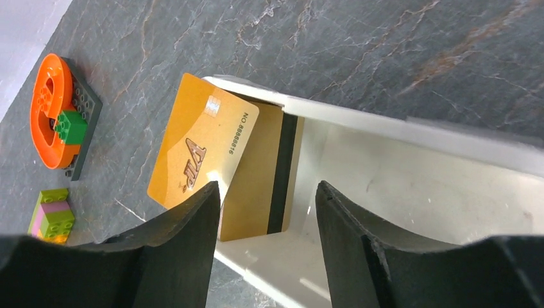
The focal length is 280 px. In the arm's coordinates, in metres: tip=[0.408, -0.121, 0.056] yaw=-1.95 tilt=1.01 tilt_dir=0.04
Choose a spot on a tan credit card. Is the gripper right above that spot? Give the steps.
Tan credit card: pixel (212, 120)
Going straight down, the gripper lands at: (307, 178)
Gap right in the image: about -0.032 m
Gap up in the image: about 0.036 m
Image right, in the arm's axes = (cos(yaw), sin(yaw)) = (cos(-1.95), sin(-1.95)) = (-0.370, -0.929)
Image up, in the arm's axes = (-sin(yaw), cos(yaw)) = (0.929, -0.370)
Move = gap right * image right + gap up * image up = -0.032 * (-0.370, -0.929) + 0.036 * (0.929, -0.370) = (0.045, 0.016) m
Goal = tip + move = (0.408, -0.121) + (0.045, 0.016) = (0.453, -0.105) m
Distance to move = sqrt(0.045^2 + 0.016^2) = 0.048 m
Lined up (within 0.02 m)? 0.048 >= 0.02, so no
